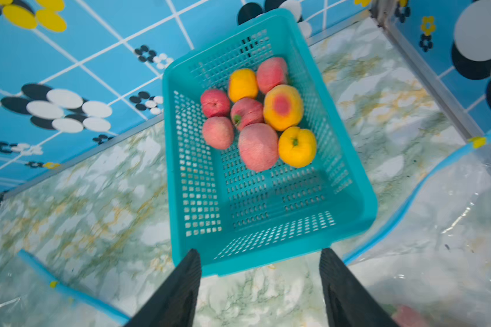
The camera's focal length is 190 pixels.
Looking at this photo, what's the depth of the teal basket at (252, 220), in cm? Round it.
approx. 35cm
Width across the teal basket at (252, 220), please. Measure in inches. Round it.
approx. 10in
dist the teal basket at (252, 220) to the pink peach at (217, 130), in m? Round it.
approx. 0.16m
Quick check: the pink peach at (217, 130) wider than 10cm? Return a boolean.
false
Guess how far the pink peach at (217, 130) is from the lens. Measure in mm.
approx. 359mm
